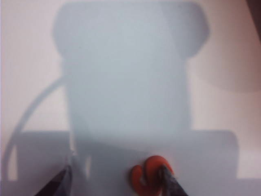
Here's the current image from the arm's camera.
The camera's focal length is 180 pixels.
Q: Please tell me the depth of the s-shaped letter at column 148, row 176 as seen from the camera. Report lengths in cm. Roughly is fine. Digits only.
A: 10
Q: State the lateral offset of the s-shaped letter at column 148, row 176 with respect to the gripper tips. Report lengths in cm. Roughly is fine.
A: 2 to the right
